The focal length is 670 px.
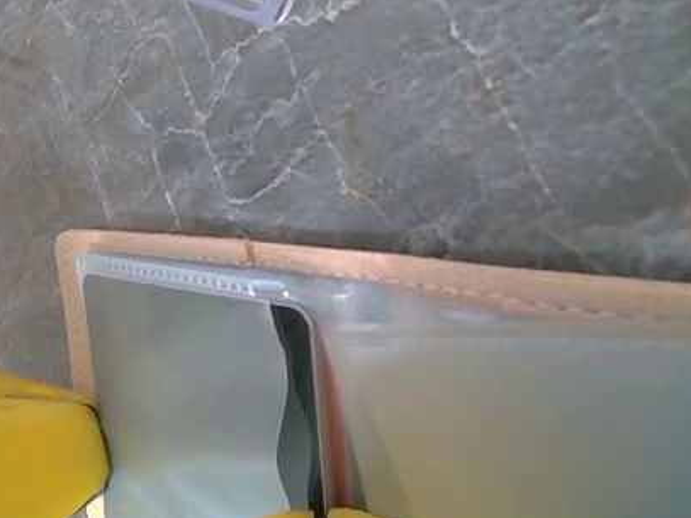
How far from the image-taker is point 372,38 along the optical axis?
3.13 inches

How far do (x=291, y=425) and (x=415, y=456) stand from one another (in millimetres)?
21

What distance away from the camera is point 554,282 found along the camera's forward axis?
0.224 ft

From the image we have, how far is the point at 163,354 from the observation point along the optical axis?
11.7 centimetres

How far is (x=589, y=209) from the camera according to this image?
2.59 inches

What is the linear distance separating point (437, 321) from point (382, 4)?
1.47 inches

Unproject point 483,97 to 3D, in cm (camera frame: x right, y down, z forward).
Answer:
(1.4, -1.7, 7.1)

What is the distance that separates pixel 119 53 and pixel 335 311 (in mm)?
62

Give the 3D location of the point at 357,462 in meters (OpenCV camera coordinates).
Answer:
(0.002, 0.028, 0.089)

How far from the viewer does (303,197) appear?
0.09 m

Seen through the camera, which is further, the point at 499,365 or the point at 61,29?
the point at 61,29

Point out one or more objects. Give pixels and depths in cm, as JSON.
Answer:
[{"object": "card holder", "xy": [454, 277], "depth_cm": 7.6}]

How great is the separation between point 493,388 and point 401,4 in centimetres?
4.4

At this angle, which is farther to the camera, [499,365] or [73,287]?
[73,287]

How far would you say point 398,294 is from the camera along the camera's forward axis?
3.21 inches

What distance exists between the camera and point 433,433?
80 mm

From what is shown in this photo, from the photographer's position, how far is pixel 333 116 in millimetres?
85
